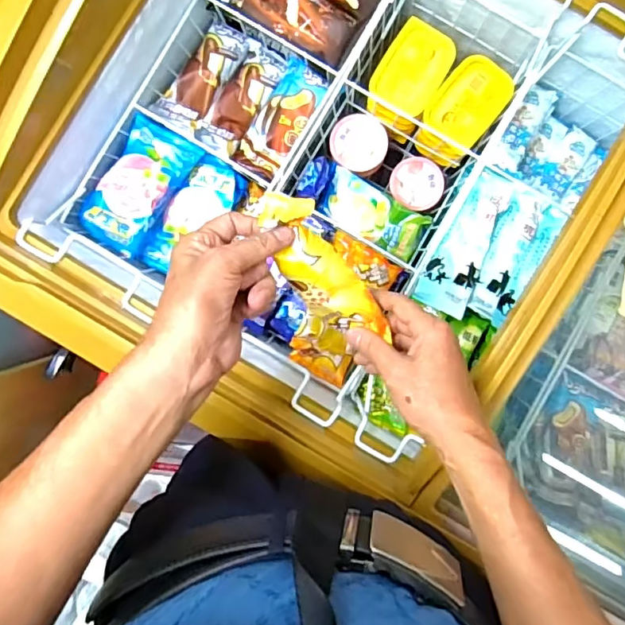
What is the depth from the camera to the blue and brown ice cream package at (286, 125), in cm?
71.5
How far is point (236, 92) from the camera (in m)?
0.734
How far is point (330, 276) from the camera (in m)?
0.440
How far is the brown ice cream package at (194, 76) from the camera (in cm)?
73.3
